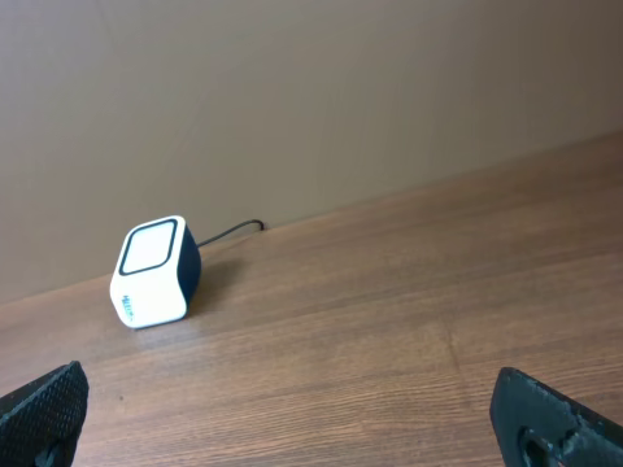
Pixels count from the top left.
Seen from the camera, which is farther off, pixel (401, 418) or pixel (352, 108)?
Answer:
Pixel (352, 108).
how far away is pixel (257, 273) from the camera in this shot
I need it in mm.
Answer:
539 mm.
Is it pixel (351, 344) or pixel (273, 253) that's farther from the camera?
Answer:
Pixel (273, 253).
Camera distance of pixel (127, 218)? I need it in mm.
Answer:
642 mm.
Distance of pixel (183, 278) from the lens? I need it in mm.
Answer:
495 mm.
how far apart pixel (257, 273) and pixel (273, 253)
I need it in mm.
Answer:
45 mm.
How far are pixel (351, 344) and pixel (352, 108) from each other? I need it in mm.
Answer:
331 mm.
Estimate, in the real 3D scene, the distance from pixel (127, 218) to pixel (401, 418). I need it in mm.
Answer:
516 mm.
